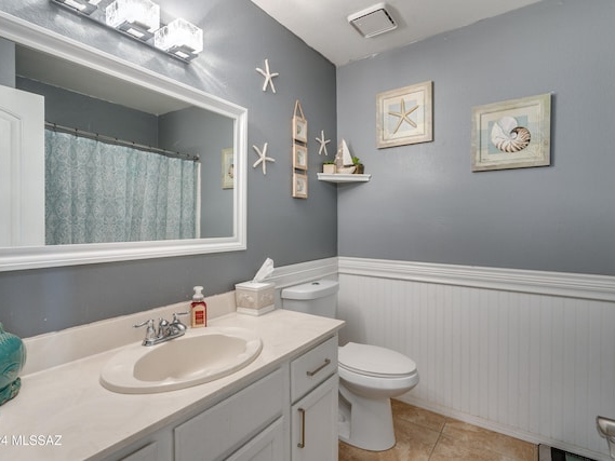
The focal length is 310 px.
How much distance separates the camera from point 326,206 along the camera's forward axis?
2.28 m

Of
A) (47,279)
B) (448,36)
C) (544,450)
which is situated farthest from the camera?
(448,36)

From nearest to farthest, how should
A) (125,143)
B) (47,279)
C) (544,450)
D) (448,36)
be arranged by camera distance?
(47,279)
(125,143)
(544,450)
(448,36)

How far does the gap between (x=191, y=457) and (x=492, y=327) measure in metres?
1.73

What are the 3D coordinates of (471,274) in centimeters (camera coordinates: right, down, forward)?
(101, 27, 187)

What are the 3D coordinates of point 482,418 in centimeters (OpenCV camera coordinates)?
(106, 114, 183)

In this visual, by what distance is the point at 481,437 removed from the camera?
5.71ft

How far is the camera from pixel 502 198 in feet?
5.84

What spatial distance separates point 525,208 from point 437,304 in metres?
0.77

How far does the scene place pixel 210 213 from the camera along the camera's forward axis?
1464 mm

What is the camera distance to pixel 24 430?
67 centimetres

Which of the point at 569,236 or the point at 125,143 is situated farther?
the point at 569,236

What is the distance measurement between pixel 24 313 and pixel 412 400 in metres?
2.12

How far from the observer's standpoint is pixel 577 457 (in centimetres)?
155

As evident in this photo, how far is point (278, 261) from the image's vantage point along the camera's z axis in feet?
6.08

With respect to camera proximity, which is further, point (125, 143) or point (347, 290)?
point (347, 290)

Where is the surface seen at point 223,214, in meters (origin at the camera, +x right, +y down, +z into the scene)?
(-0.41, -0.08, 1.52)

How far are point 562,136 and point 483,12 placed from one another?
2.79ft

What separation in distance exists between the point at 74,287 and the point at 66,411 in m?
0.42

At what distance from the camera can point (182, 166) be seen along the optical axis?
1364mm

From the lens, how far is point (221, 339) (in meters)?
1.21

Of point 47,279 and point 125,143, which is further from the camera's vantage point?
point 125,143

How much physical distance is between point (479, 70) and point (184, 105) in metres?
1.70
